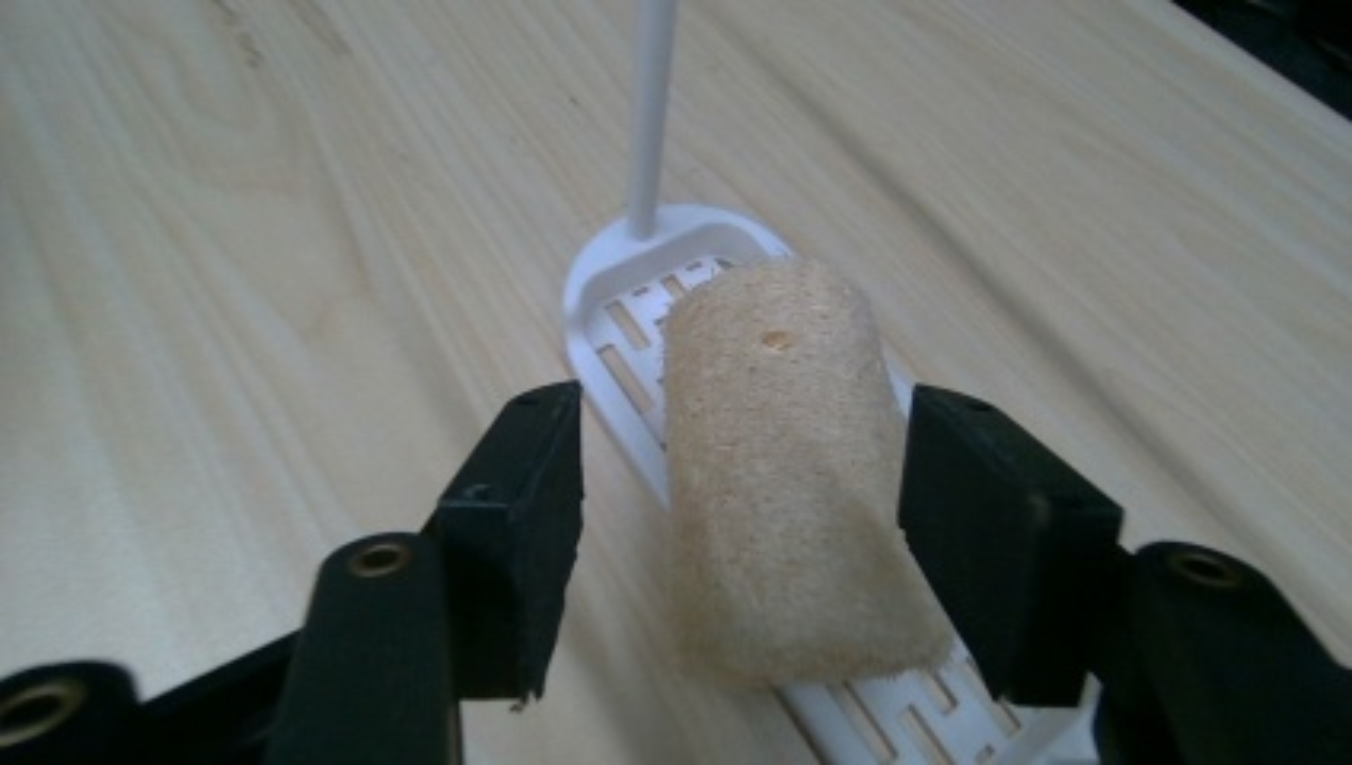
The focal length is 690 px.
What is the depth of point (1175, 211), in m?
0.237
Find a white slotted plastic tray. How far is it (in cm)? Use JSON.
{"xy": [923, 715], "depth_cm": 15.0}
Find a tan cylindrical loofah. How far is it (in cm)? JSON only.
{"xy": [805, 604], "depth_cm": 12.2}
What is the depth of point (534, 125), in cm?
22.3
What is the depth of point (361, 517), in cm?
16.0
